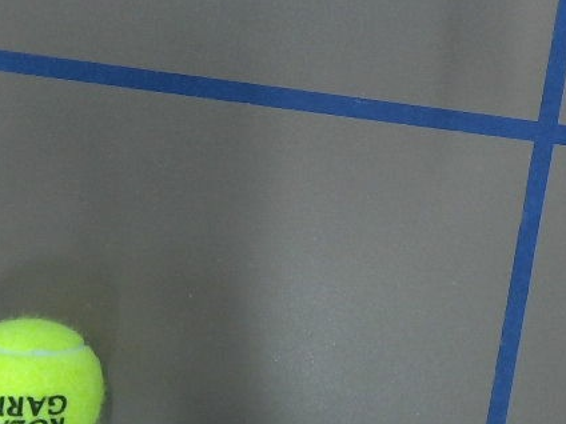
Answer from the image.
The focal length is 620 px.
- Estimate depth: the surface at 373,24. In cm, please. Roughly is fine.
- The surface at 373,24 has a depth from the camera of 30 centimetres.
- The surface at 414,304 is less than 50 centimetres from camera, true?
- yes
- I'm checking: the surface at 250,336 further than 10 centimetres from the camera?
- yes
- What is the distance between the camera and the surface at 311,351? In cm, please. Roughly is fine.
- From where the picture was taken, the surface at 311,351 is about 32 centimetres away.
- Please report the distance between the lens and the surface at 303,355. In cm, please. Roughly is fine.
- The distance between the lens and the surface at 303,355 is 32 centimetres.
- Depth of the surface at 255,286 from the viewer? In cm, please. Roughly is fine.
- The range from the camera to the surface at 255,286 is 32 centimetres.
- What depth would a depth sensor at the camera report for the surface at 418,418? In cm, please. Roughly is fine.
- The depth at the surface at 418,418 is 32 centimetres.
